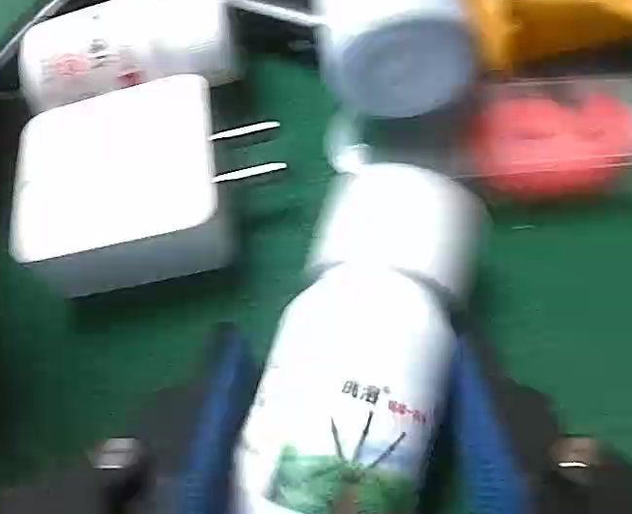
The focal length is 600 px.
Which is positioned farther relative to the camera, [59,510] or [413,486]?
[413,486]

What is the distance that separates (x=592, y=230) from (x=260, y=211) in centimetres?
8.2

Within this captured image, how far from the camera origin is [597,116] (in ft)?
0.420

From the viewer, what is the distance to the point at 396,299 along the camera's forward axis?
101 mm

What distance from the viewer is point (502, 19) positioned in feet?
0.426

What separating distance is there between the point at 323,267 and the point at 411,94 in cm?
4.0

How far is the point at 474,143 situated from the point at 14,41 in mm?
136

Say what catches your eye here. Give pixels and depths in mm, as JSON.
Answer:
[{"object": "bottle", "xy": [345, 429], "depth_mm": 90}]

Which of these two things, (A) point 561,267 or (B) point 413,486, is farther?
(A) point 561,267

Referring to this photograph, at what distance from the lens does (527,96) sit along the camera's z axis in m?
0.134

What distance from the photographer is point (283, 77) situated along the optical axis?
164 millimetres

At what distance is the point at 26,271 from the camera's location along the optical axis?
5.98 inches

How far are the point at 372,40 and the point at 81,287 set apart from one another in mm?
89

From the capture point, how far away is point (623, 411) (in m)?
0.116

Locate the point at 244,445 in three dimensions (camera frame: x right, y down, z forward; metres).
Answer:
(-0.012, 0.031, 0.094)

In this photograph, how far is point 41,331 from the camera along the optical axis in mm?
144

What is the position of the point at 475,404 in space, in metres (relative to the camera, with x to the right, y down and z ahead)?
(0.025, 0.024, 0.091)

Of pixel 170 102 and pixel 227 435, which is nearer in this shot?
pixel 227 435
